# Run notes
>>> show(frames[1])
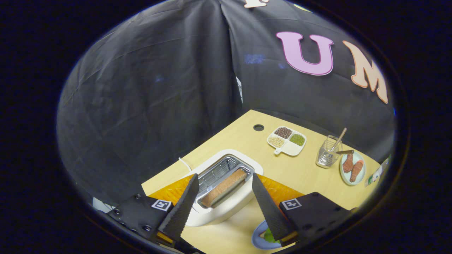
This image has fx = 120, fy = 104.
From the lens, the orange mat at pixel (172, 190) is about 9.1 cm away.
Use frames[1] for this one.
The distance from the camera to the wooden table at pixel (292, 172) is 33.6 cm.
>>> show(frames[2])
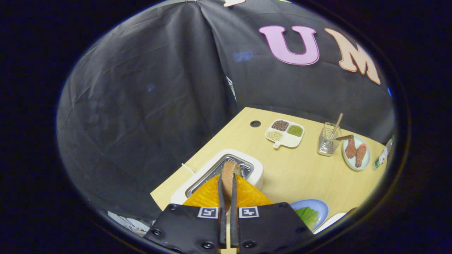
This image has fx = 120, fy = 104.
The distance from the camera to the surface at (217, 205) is 7.6 cm.
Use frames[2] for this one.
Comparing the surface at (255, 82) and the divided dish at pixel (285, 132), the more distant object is the surface at (255, 82).
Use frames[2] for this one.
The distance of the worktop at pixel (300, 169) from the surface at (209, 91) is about 68.8 cm.
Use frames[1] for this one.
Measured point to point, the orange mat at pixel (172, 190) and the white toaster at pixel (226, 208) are 10.9 cm apart.
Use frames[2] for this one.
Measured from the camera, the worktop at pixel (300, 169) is 32.1 cm away.
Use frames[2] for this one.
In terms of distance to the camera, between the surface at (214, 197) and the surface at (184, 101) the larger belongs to the surface at (184, 101).
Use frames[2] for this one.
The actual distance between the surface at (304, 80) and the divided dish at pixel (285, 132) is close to 34.1 cm.
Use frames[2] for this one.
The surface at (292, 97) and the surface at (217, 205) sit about 67.1 cm from each other.
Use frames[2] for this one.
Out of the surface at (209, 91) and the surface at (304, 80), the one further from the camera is the surface at (209, 91).
